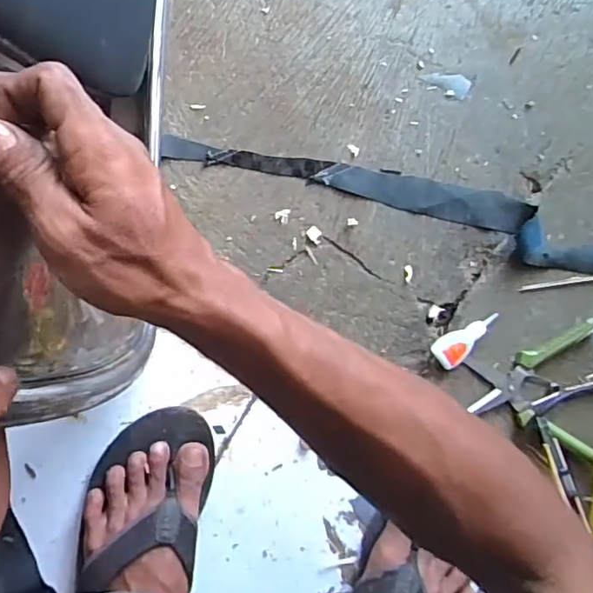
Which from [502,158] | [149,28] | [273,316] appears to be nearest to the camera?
[273,316]

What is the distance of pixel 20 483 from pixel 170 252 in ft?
1.39

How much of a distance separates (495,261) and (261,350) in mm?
442

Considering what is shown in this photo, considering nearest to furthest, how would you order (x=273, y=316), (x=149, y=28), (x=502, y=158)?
(x=273, y=316)
(x=149, y=28)
(x=502, y=158)

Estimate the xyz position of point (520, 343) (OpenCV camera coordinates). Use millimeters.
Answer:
(242, 43, 643)

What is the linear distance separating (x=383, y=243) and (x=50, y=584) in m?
0.47

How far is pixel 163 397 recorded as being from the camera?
583 millimetres

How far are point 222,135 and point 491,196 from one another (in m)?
0.31

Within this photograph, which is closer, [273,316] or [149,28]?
[273,316]

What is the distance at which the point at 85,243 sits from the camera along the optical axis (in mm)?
228

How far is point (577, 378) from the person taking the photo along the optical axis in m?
0.66

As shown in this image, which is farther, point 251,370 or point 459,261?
point 459,261

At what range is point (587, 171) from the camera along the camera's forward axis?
2.090 ft

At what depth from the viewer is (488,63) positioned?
61.7 centimetres

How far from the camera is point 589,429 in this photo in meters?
0.66

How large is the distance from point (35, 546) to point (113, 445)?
0.12 m

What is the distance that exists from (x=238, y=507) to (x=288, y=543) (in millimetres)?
61

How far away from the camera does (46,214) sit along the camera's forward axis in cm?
22.5

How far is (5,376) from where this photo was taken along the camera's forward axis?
0.884ft

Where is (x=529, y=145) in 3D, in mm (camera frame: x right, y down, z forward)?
(262, -177, 630)

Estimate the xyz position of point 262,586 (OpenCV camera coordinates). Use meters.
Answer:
(-0.038, 0.276, 0.599)

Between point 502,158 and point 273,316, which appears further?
point 502,158

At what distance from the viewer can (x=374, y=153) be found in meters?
0.61
